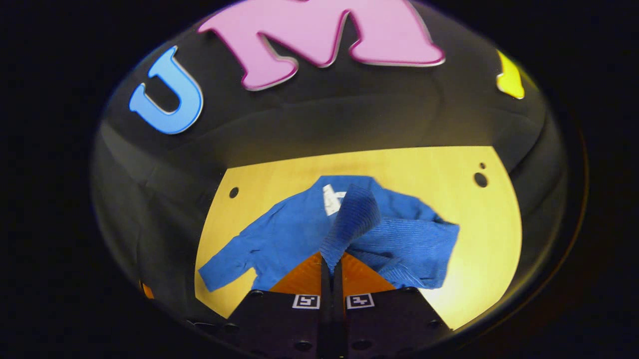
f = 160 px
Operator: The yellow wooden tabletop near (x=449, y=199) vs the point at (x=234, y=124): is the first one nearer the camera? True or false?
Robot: True.
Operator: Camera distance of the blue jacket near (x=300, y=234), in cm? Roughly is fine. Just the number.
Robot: 39
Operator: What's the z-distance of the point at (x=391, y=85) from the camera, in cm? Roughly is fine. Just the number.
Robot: 23
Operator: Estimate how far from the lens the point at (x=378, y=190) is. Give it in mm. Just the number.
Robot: 377
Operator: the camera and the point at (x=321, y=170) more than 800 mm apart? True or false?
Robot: False.
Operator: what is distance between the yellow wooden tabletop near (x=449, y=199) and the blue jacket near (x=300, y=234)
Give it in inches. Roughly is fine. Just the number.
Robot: 16
